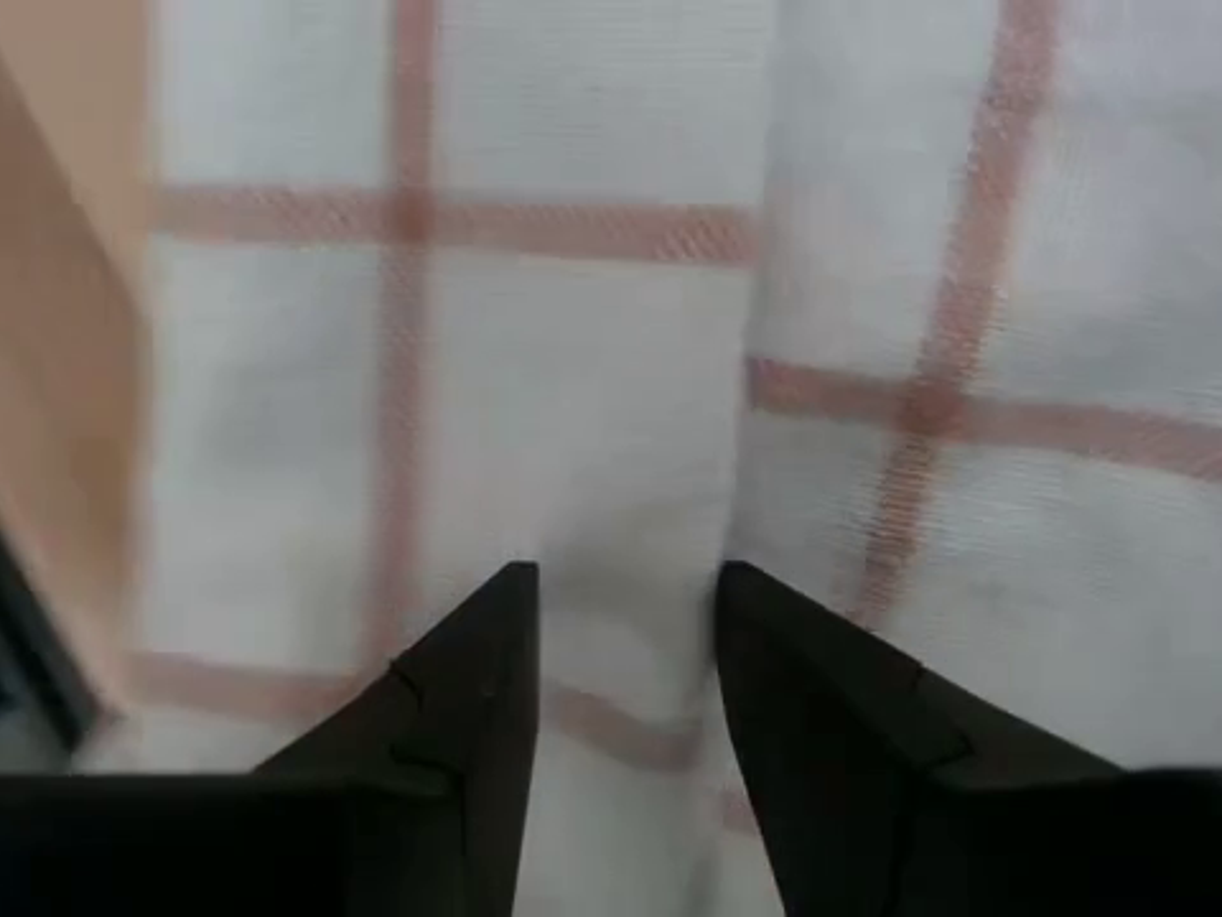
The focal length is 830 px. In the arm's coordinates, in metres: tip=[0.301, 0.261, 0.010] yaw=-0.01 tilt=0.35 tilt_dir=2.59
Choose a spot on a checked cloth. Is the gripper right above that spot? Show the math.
Checked cloth: at (586, 332)
Spot straight below the gripper: (647, 587)
Gap right in the image ≈ -0.009 m
Gap up in the image ≈ 0.035 m
Image right, in the arm's axes = (cos(yaw), sin(yaw)) = (cos(-0.01), sin(-0.01)) = (1.000, -0.010)
Image up, in the arm's axes = (-sin(yaw), cos(yaw)) = (0.010, 1.000)
Move = gap right × image right + gap up × image up = -0.009 × (1.000, -0.010) + 0.035 × (0.010, 1.000) = (-0.009, 0.035) m
Goal = tip + move = (0.301, 0.261) + (-0.009, 0.035) = (0.292, 0.296) m
Length of the move = √((-0.009)² + 0.035²) = 0.036 m
Lined up (within 0.02 m)? 0.036 ≥ 0.02, so no
